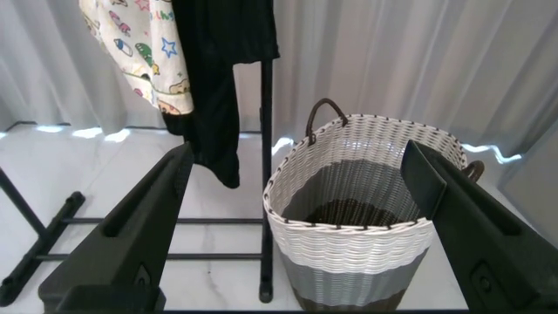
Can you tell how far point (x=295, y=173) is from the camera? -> Approximately 65.6 cm.
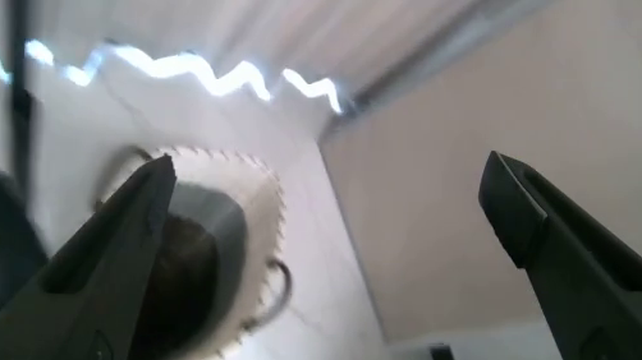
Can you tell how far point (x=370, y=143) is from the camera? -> Approximately 146.2 cm.
